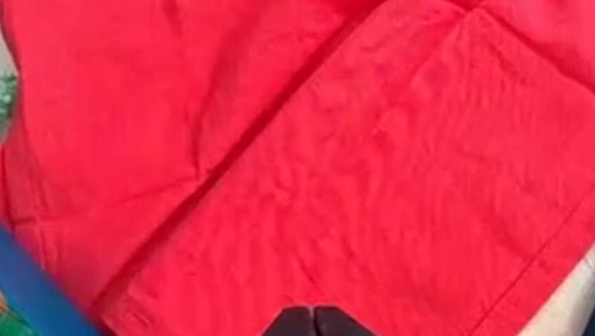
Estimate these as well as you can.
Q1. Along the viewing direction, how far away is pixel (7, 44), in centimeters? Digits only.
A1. 37.1

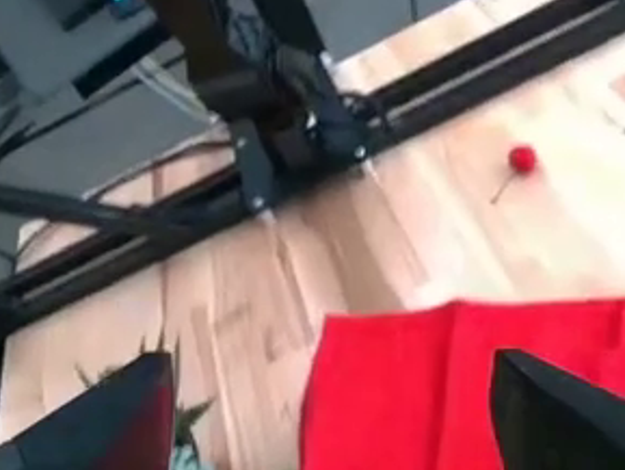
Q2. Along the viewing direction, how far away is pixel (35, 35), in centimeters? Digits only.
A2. 112.2

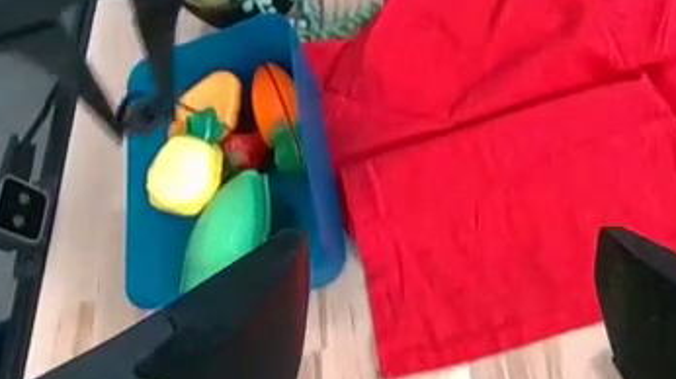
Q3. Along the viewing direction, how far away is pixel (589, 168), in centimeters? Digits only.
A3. 38.9

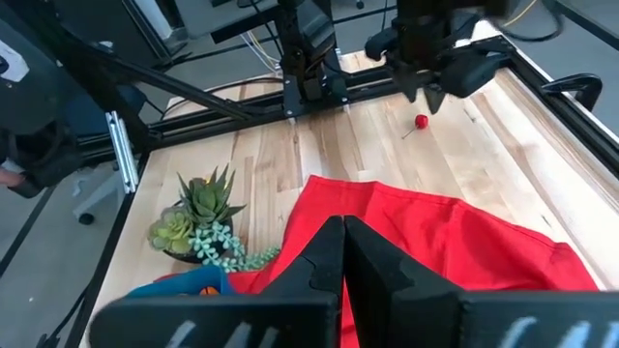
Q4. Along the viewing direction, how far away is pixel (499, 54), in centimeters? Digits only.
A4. 58.4

